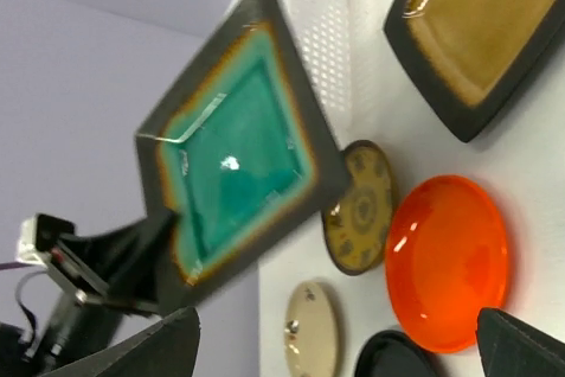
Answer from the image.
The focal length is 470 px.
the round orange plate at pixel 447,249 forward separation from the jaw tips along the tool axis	0.18 m
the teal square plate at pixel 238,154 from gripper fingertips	0.20 m
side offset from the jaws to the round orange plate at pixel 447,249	0.10 m to the right
